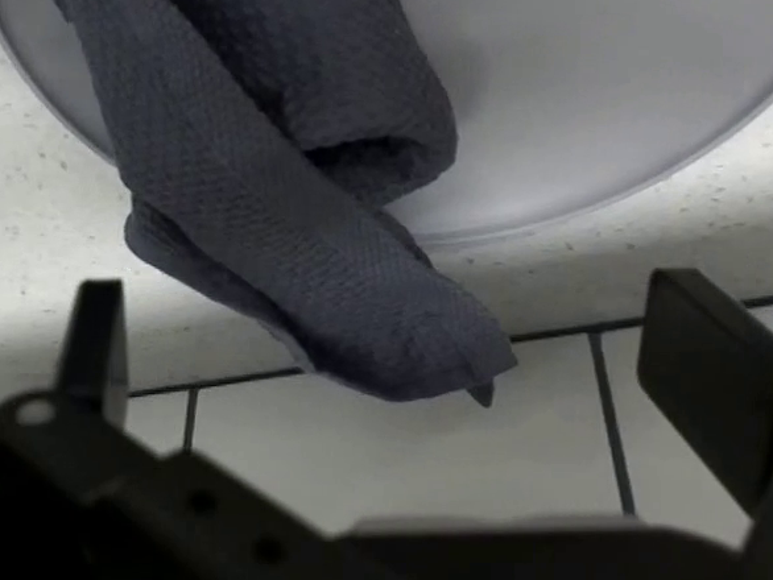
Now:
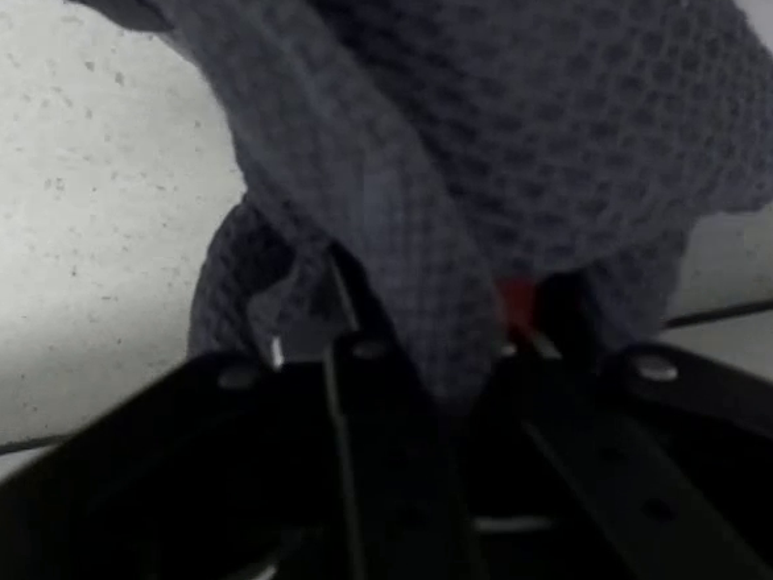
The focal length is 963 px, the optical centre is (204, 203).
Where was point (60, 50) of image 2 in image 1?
[20, 145]
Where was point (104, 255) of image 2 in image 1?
[47, 280]
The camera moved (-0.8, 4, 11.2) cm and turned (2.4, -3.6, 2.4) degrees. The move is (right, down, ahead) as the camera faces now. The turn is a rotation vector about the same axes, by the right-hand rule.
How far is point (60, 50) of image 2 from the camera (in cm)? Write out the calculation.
In image 1: (20, 145)
Lens distortion: small
With the camera's turn undone = (20, 145) rotated by (-2.4, 3.6, -2.4) degrees = (81, 192)
Shift in y = 192 - 50 = 142 px
Pixels from centre = 192 - 203 = -11 px
Depth = (focal length · move down - pixels from centre · move ahead) / shift = (963 · 4 - (-11) · 11.2) / 142 = (3852 - (-123.2)) / 142 = 3975.2 / 142 = 28.0 cm
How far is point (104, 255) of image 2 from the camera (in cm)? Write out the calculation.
In image 1: (47, 280)
Lens distortion: small
With the camera's turn undone = (47, 280) rotated by (-2.4, 3.6, -2.4) degrees = (112, 325)
Shift in y = 325 - 255 = 70 px
Pixels from centre = 325 - 203 = 122 px
Depth = (focal length · move down - pixels from centre · move ahead) / shift = (963 · 4 - 122 · 11.2) / 70 = (3852 - 1366.4) / 70 = 2485.6 / 70 = 35.5 cm
